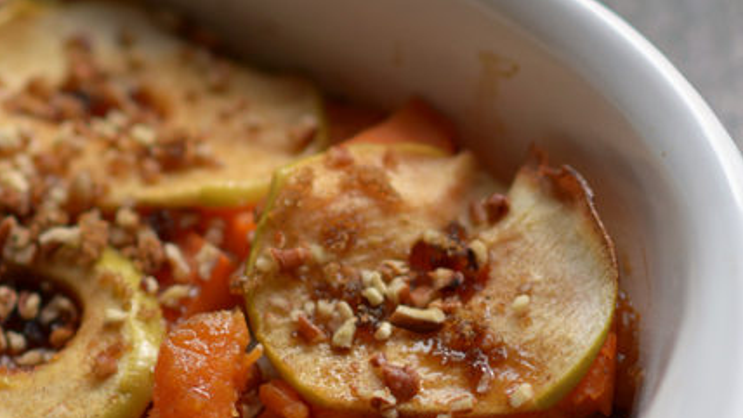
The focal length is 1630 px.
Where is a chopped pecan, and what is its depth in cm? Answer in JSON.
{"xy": [398, 378], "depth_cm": 28.2}
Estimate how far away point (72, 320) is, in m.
0.31
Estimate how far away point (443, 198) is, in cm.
30.8
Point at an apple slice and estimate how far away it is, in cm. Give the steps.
Position in the image: (429, 281)
Edges: (249, 267), (613, 299)
Size in the image = sqrt((613 - 249)**2 + (299 - 267)**2) = 365 px
Physical size ~ 6.6 cm
Depth = focal length * physical size / size in the image = 1630 * 6.6 / 365 = 29.5 cm
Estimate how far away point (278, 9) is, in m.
0.35
